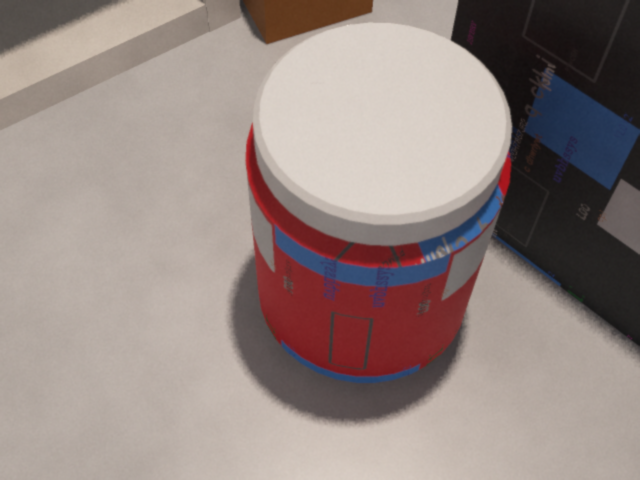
camera range to the spot at pixel (284, 9) (centimeters):
40.9
the spot at pixel (245, 232) observed depth (centimeters):
36.7
the jar at (374, 196) depth value (centimeters):
24.0
